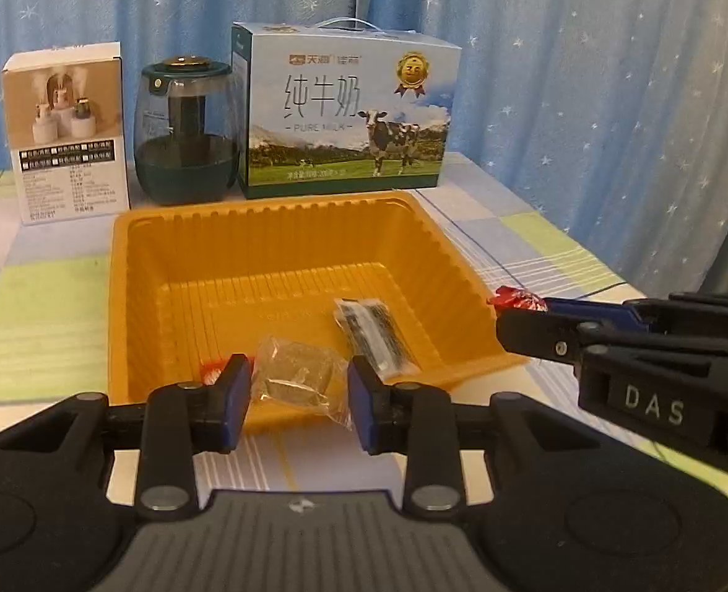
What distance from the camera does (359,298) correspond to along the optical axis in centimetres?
41.8

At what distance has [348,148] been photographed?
551mm

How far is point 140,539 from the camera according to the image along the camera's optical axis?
0.163 feet

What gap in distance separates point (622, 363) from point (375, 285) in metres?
0.33

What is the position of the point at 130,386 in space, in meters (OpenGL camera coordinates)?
(-0.129, -0.053, -0.233)

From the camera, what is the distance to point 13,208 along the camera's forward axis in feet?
1.45

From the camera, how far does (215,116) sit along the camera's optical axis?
0.47 meters

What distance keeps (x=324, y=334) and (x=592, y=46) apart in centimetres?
76.5

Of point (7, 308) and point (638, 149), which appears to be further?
point (638, 149)

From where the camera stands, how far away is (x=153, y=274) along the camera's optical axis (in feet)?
1.20

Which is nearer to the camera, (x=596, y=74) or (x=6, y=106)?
(x=6, y=106)

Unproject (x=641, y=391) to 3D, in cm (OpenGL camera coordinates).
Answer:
(7.7, -2.8, -11.0)

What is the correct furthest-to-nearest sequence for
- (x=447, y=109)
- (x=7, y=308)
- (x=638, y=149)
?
(x=638, y=149), (x=447, y=109), (x=7, y=308)

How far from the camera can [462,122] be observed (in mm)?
800

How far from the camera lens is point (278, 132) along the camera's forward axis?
1.643 ft

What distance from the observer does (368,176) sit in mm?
588

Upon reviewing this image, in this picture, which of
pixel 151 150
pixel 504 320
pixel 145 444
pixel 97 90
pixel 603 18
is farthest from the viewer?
pixel 603 18

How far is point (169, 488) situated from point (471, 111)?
843 millimetres

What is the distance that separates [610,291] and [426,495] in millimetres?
522

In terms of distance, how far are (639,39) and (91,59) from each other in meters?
0.99

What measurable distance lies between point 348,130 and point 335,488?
16.31 inches

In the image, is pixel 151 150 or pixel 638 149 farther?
pixel 638 149

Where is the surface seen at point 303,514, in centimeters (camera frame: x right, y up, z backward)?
(-0.8, -3.1, -6.0)
